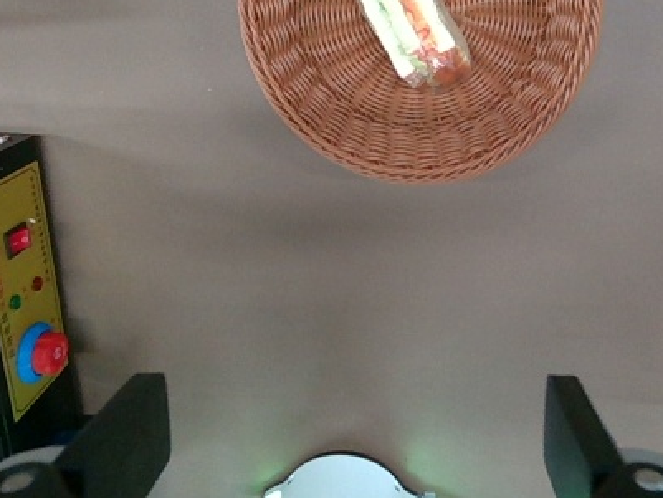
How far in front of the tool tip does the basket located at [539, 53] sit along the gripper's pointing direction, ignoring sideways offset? 41.3 cm.
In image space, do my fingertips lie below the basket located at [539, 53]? Yes.
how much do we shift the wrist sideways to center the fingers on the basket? Right by 12.7 cm.
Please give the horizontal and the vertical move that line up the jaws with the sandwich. Right by 0.9 cm, up by 13.0 cm.
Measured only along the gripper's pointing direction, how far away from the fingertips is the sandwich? 33.6 cm.
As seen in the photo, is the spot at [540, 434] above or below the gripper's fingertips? Below.
